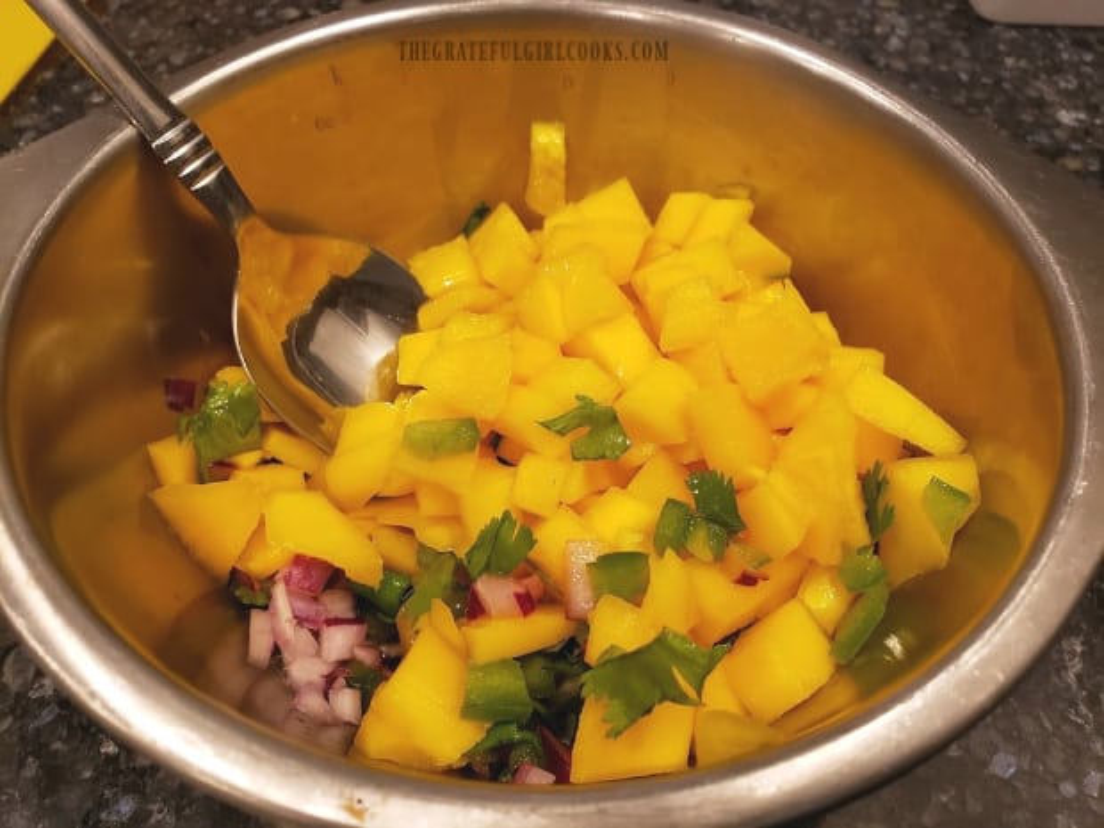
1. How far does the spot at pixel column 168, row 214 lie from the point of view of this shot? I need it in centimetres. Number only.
36.1
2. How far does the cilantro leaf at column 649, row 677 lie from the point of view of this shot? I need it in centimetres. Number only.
29.6
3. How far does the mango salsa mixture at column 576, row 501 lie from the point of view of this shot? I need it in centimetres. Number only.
33.9
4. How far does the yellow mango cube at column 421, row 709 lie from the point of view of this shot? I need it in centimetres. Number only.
31.0
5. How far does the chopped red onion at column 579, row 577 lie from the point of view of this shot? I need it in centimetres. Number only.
32.5
